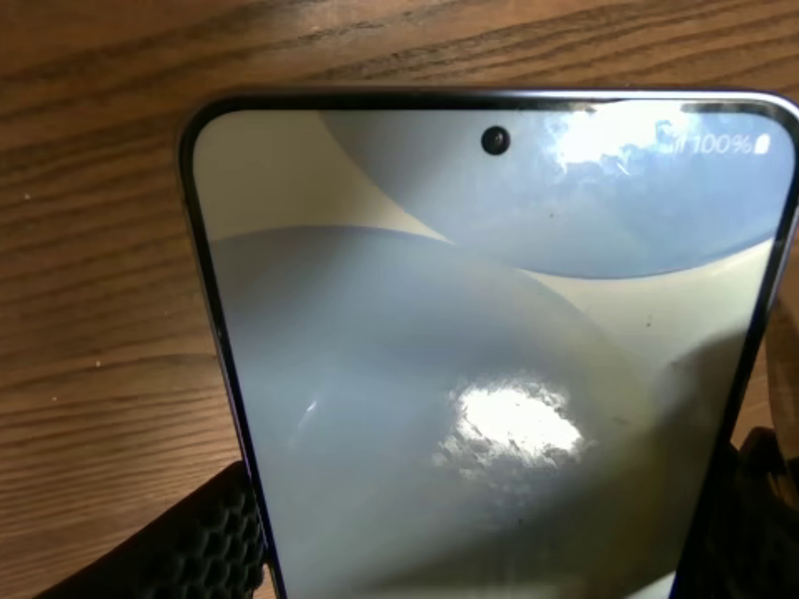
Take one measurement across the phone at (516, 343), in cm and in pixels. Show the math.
True span ≈ 8.0 cm
Edges: (218, 343), (759, 343)
Apparent span = 759 - 218 = 541 px
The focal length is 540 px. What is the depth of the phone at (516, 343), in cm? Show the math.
Depth = focal length * true span / apparent span = 540 * 8.0 / 541 = 8.0 cm
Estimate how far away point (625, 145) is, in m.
0.07
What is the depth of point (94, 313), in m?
0.17
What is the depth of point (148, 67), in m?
0.15
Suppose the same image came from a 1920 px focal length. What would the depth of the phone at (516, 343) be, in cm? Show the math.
Depth = focal length * true span / apparent span = 1920 * 8.0 / 541 = 28.4 cm
